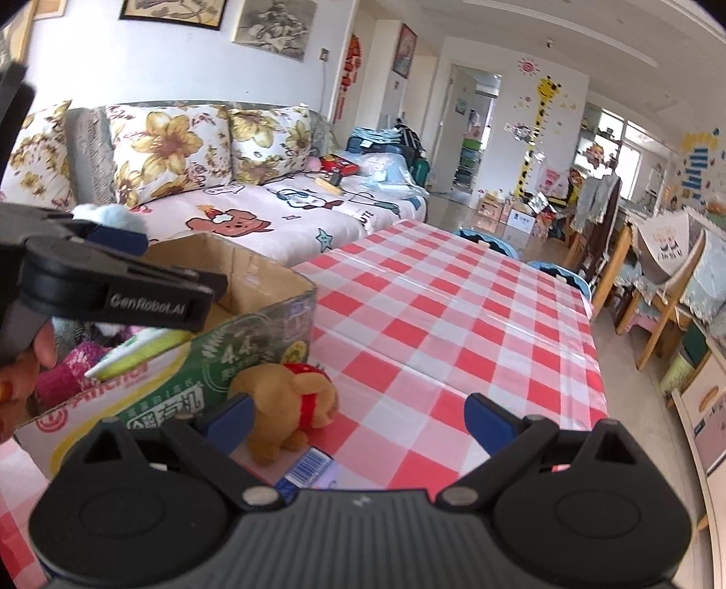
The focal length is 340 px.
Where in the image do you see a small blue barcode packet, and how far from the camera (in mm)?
(309, 471), 192 mm

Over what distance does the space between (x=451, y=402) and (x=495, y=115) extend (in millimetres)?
3839

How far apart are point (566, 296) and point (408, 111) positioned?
323.0 cm

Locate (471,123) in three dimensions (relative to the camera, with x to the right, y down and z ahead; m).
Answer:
(1.496, -2.653, 3.899)

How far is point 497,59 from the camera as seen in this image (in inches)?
105.91

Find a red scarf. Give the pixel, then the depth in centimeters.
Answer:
[308,409], 24.6 centimeters

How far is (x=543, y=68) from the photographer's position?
8.210 ft

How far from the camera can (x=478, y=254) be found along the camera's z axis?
78.2cm

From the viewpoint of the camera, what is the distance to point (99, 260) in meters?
0.107

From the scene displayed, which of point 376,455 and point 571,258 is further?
point 571,258

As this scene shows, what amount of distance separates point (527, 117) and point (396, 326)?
371.4 centimetres

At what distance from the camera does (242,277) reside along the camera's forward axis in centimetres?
35.4

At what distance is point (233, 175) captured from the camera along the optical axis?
116.9 cm

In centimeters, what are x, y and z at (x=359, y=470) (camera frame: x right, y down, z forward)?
(-0.2, 11.9, 25.0)

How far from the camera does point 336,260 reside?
58.1 cm

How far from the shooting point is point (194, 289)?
0.144 meters

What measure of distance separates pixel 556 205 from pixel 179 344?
3.811m

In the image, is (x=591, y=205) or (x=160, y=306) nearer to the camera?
(x=160, y=306)
